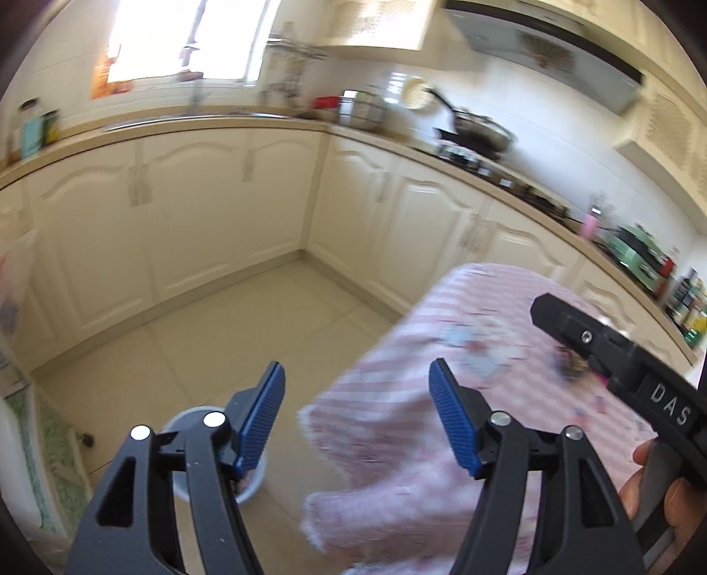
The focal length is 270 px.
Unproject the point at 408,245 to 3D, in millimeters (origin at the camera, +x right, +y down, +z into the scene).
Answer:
(221, -218, 1137)

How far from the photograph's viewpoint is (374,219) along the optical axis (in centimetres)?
119.2

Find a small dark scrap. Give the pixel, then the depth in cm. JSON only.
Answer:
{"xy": [572, 365], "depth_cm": 22.3}

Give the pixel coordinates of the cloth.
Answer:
[442, 434]

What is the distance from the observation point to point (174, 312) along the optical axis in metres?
1.03

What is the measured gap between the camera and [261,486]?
0.62 metres

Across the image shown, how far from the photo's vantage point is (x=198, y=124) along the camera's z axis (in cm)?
66.2

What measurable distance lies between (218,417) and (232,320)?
1.14 m

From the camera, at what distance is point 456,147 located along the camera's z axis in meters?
0.99

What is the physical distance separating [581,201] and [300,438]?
1672 millimetres

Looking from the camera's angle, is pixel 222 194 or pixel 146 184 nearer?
pixel 146 184

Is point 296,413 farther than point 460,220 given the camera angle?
No

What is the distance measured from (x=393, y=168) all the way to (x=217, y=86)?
1.09 metres

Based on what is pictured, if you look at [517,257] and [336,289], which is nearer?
[517,257]

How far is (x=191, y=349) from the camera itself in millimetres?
919

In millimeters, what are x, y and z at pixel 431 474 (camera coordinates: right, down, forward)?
(62, 147, 183)

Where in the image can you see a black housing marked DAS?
(663,407)

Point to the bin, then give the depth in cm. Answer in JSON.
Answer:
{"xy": [254, 484], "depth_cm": 43.1}

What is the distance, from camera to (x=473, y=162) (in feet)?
3.39

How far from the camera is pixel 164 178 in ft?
2.25

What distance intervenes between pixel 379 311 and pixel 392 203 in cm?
54.7
